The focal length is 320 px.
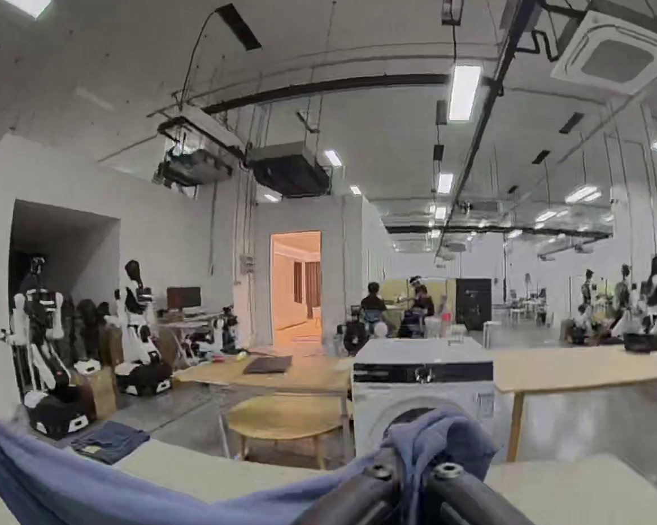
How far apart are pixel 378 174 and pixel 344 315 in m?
4.115

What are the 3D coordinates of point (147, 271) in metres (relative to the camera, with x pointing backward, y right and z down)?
(-5.030, -3.102, 0.041)

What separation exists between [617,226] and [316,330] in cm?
675.7

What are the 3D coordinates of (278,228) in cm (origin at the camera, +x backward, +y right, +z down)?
(-687.2, -108.0, -73.2)

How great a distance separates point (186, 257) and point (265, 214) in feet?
6.303

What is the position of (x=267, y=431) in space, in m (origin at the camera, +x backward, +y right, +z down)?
(-1.503, -0.353, 0.843)

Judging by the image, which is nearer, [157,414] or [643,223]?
[157,414]

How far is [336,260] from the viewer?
649.9cm

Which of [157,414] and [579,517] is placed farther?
[157,414]

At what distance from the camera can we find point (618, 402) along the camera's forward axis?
2040 millimetres

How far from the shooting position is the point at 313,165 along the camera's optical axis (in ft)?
19.047

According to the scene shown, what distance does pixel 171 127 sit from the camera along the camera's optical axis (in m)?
4.470

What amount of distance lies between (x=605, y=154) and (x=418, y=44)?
5.189m

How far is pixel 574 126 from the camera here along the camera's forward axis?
18.455 ft

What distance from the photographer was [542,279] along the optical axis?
21.034 ft

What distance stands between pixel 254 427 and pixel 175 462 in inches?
27.37

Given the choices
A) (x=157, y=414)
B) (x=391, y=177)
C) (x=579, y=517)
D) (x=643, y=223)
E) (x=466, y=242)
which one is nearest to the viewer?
(x=579, y=517)

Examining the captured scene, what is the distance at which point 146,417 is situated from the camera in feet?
8.661

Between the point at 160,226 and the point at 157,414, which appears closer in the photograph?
the point at 157,414

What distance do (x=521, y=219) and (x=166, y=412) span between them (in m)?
8.162

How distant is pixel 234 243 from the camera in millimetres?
6343

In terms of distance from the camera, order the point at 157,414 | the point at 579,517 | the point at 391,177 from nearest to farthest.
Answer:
the point at 579,517, the point at 157,414, the point at 391,177

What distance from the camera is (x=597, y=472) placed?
544mm
